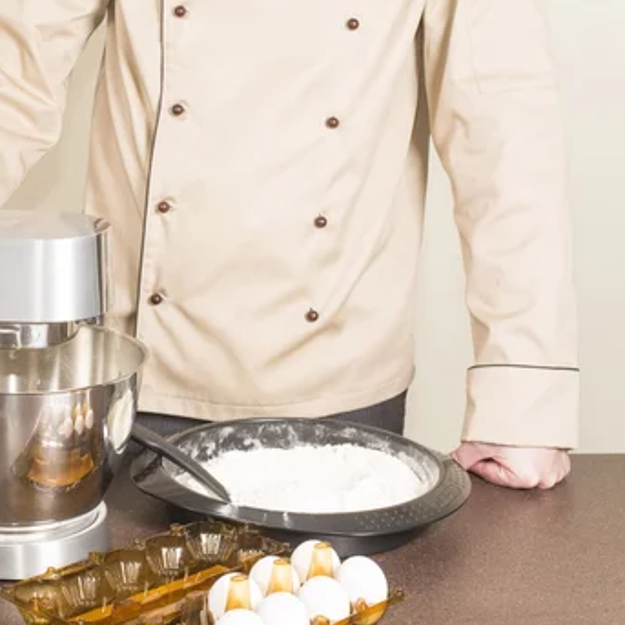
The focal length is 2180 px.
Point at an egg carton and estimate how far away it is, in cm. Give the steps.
Pixel: (137, 580)
Edge pixels: (20, 613), (283, 543)
Span in the image = sqrt((283 - 20)^2 + (613 - 543)^2) = 272 px
True span: about 23.7 cm
Depth = focal length * true span / span in the image = 2180 * 23.7 / 272 = 189.9 cm
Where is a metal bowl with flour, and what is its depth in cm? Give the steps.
Pixel: (314, 525)
Edge pixels: (132, 463), (463, 500)
Span in the image = sqrt((463 - 132)^2 + (500 - 463)^2) = 333 px
True span: about 31.5 cm
Depth = focal length * true span / span in the image = 2180 * 31.5 / 333 = 206.2 cm
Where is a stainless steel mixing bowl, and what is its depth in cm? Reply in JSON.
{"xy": [11, 427], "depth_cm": 189.5}
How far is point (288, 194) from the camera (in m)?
2.49
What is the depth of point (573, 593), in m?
1.96
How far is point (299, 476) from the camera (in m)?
2.13
